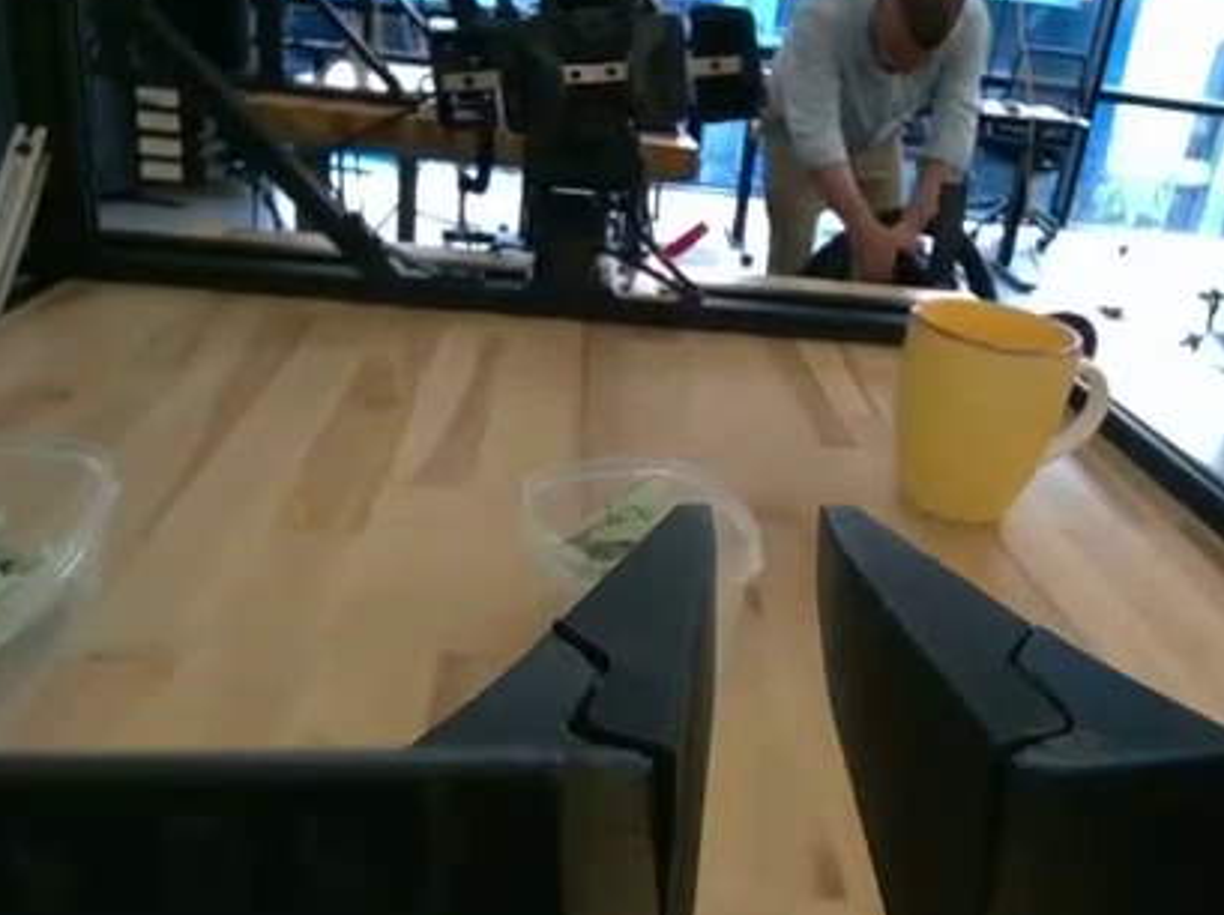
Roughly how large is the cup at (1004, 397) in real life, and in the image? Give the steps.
True size: about 11.3 cm
Edges: (1004, 306), (1004, 512)
Size in the image = 512 - 306 = 206 px
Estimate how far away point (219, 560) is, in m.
0.402
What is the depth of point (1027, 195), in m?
4.590
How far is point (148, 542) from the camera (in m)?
0.407
